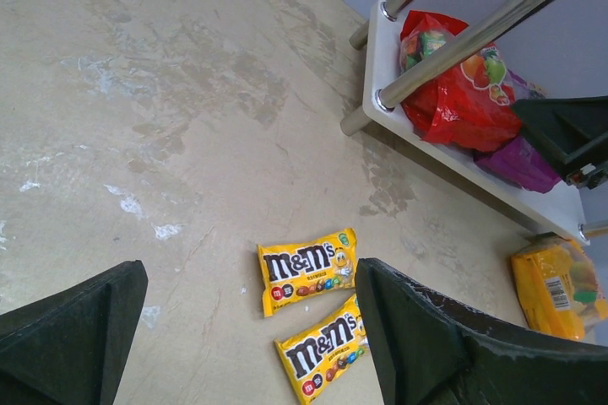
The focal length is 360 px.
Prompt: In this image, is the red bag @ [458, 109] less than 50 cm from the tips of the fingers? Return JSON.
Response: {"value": true}

